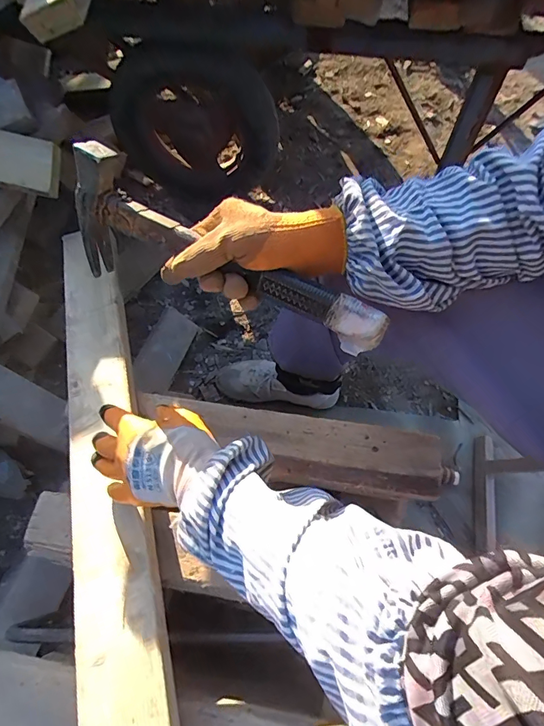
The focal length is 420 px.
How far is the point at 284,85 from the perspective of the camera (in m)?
1.232

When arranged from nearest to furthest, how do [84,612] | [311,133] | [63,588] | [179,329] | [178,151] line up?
[84,612]
[63,588]
[179,329]
[178,151]
[311,133]

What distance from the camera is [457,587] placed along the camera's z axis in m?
0.234

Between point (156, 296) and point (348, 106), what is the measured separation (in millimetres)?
829

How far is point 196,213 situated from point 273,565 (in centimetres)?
108.2

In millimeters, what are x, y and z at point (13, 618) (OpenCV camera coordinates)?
(-420, 415, 675)

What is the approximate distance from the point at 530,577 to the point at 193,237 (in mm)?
371

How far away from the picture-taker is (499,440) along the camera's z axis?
2.790 ft

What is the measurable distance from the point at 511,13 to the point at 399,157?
0.574 metres

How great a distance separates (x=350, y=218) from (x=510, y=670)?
323 mm

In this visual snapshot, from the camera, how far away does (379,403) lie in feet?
2.998

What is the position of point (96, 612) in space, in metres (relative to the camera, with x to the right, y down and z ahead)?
(-0.186, 0.265, 0.442)

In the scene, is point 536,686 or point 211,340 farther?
point 211,340

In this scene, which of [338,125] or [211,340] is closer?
[211,340]

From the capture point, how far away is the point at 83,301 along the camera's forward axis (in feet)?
2.191

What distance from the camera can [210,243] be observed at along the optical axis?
1.242ft

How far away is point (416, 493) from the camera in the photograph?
55.2 cm

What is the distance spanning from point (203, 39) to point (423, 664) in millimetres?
1089

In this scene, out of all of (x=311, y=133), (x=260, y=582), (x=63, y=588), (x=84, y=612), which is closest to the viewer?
(x=260, y=582)

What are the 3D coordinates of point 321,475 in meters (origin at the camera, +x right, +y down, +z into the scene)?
(0.067, 0.155, 0.571)

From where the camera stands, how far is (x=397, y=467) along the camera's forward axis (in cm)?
55.8

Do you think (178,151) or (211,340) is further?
(178,151)

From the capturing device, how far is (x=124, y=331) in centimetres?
64.8
